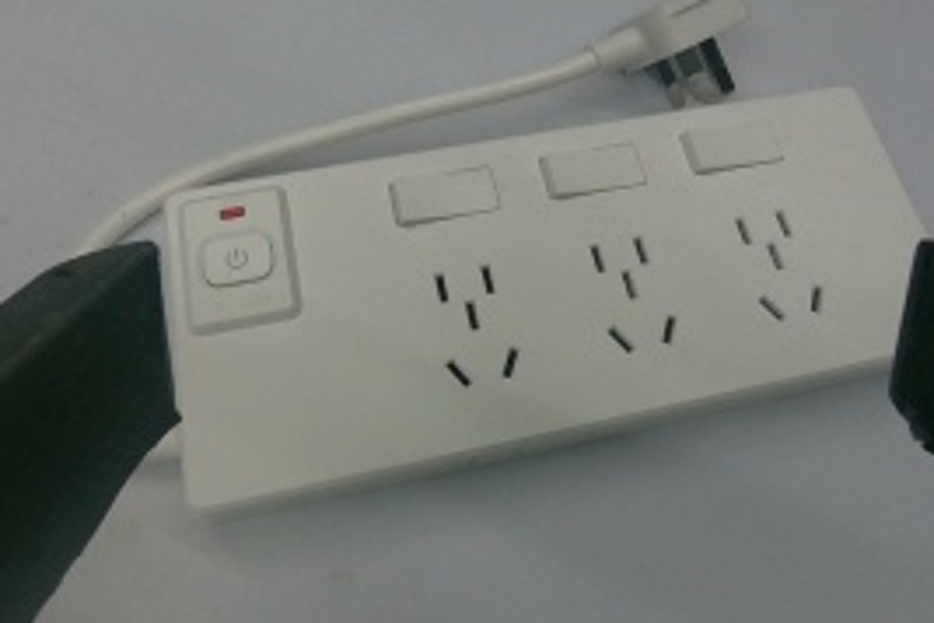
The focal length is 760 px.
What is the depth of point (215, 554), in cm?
19.6
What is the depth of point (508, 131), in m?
0.254
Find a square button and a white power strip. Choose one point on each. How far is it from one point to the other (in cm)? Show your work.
Square button: pixel (239, 260), depth ~ 20.1 cm
White power strip: pixel (540, 292), depth ~ 20.5 cm
Difference across the image ~ 8.0 cm
Depth difference = 20.5 - 20.1 = 0.4 cm
Straight-line distance = sqrt(difference across the image**2 + depth difference**2) = sqrt(8.0**2 + 0.4**2) = 8.0 cm
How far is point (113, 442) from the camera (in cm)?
8.0
